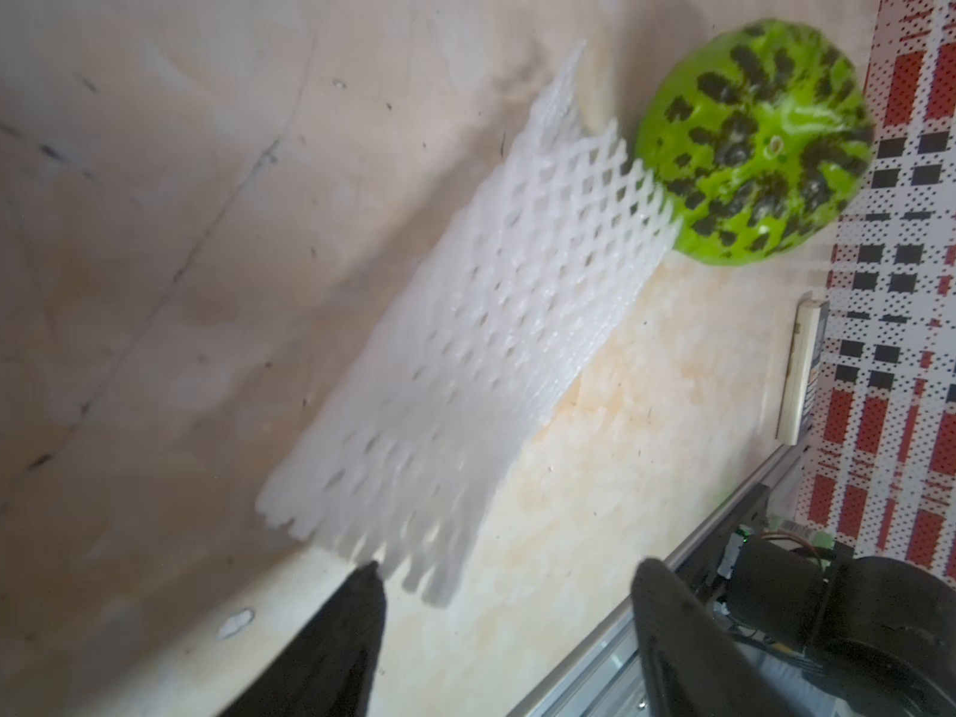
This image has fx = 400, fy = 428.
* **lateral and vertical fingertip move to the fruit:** 0.077m right; 0.089m up
